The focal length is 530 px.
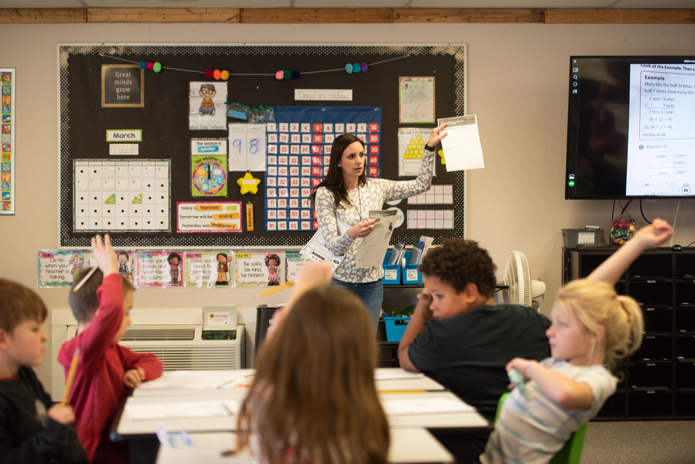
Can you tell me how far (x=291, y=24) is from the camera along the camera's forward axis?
3.55 metres

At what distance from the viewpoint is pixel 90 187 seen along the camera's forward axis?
352 cm

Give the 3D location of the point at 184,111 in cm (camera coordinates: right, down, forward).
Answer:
(-109, -80, 353)

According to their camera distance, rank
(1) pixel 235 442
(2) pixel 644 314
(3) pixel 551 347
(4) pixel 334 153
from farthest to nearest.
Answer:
(2) pixel 644 314 → (4) pixel 334 153 → (3) pixel 551 347 → (1) pixel 235 442

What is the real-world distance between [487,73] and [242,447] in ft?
10.6

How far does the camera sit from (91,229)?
3.52 meters

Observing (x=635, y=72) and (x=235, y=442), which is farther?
(x=635, y=72)

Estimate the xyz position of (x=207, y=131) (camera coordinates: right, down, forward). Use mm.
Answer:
(-940, -673, 3537)

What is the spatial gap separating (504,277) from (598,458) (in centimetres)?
114

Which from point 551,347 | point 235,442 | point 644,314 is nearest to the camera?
point 235,442

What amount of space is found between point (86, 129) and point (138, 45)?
653 millimetres

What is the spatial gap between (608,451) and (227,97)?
3.09 meters

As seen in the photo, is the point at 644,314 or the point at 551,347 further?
the point at 644,314

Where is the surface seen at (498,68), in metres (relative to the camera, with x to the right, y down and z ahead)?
(1.03, -1.12, 3.61)

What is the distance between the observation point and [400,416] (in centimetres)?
128

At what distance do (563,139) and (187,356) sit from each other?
2.92 metres

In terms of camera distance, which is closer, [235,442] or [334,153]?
[235,442]

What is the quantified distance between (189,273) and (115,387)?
6.78ft

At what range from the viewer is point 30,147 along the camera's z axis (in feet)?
11.5

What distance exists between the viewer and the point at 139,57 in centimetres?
352

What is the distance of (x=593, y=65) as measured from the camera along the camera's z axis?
10.8 feet

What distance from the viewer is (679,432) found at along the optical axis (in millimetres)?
3057

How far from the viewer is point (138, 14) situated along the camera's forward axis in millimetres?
3498
